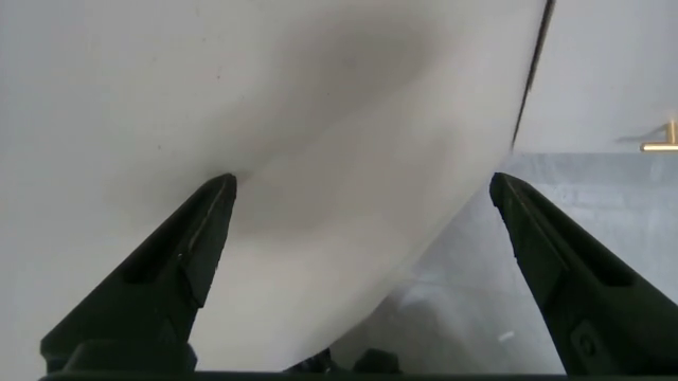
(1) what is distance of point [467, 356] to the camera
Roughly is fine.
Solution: Roughly 603mm.
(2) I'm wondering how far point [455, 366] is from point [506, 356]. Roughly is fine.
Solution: Best guess: 90mm.
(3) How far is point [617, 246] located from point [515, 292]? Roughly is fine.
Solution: Roughly 171mm in a straight line.
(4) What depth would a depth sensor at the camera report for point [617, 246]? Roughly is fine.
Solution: Roughly 545mm.
